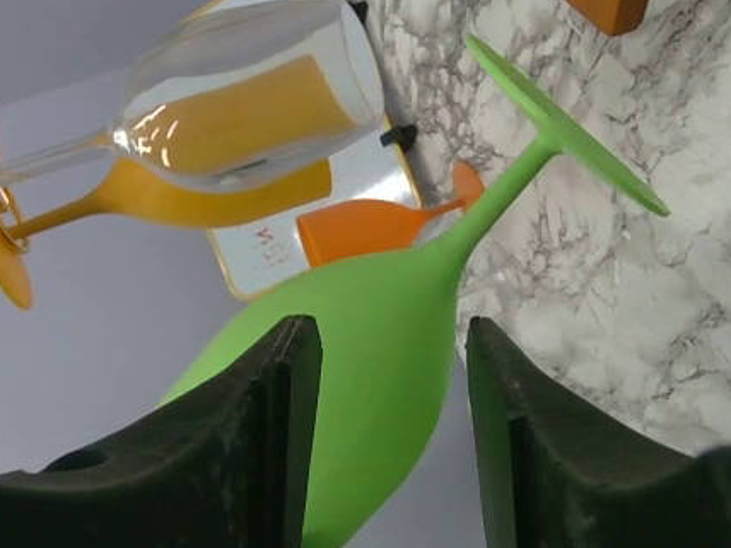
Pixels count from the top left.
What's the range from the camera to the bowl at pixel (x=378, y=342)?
18.9 centimeters

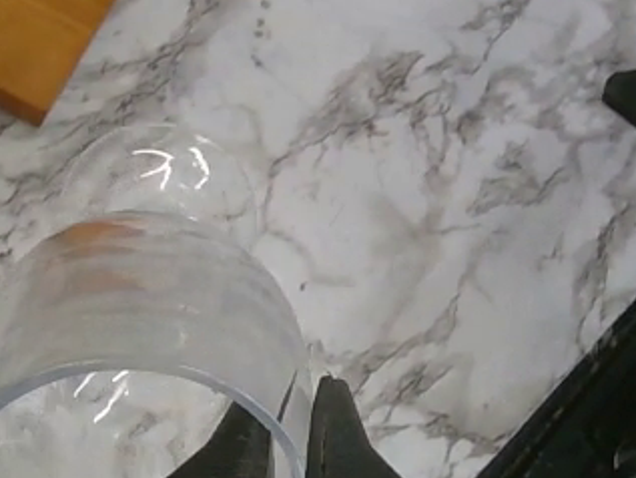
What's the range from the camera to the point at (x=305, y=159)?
42.1 centimeters

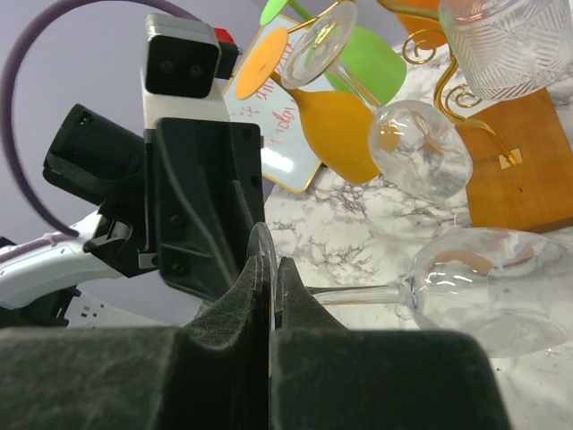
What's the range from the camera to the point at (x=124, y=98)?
78.0 centimeters

